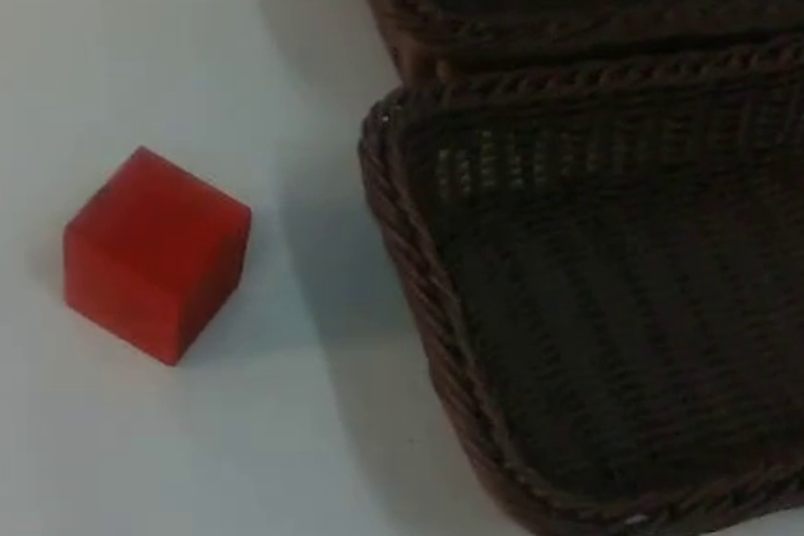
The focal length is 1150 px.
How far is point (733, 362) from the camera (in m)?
0.460
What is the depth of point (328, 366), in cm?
44.7
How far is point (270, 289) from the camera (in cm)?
46.1
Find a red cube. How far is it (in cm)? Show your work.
Location: (154, 253)
Opposite edges: (108, 329), (198, 178)
Size in pixels = √((198 - 108)² + (329 - 178)²) = 176 px
Real size ≈ 6.6 cm
Distance = focal length × real size / size in pixels = 1150 × 6.6 / 176 = 43.1 cm
